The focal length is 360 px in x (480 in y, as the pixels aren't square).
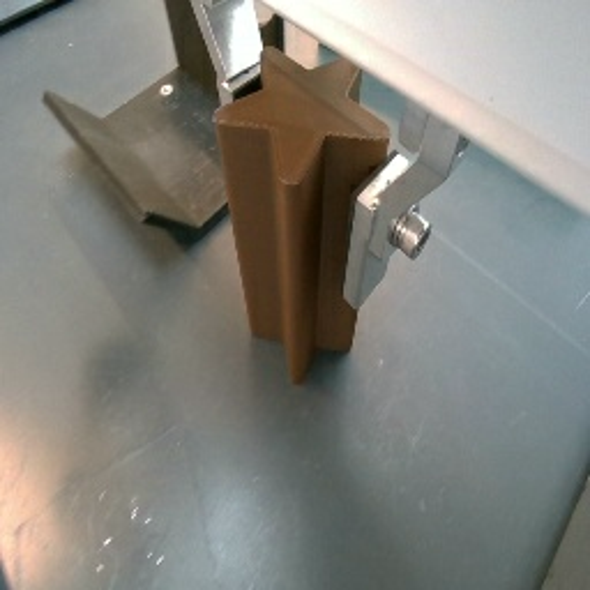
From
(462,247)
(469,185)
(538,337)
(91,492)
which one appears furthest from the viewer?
(469,185)

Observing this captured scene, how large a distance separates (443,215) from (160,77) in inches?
9.40

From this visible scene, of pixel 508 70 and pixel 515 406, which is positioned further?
pixel 515 406

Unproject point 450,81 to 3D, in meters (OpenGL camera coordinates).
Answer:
(0.032, 0.032, -0.071)

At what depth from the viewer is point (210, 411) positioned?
0.577 feet

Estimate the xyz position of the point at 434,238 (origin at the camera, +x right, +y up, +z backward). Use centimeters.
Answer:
(8.9, 2.6, -21.7)

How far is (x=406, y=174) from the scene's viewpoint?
0.332 feet

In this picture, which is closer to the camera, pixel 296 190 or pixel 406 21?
pixel 406 21

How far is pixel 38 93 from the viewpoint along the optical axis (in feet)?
0.97

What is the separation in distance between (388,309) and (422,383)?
0.04 meters

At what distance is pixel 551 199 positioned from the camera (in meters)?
0.23

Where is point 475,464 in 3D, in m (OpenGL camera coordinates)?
(0.085, -0.058, -0.161)

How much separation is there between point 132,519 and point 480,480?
15.4cm

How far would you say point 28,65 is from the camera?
12.31 inches

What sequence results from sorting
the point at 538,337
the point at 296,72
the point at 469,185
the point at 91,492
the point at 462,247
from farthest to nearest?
the point at 469,185
the point at 462,247
the point at 538,337
the point at 91,492
the point at 296,72

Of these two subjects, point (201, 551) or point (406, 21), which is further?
point (201, 551)

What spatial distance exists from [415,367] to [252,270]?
9.2cm

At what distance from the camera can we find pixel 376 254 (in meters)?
0.12

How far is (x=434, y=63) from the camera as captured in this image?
72 mm

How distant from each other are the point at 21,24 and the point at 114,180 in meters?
0.26

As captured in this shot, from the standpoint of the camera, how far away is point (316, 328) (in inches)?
6.80

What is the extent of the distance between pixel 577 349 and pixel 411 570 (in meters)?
0.12

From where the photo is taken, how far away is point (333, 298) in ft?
0.51
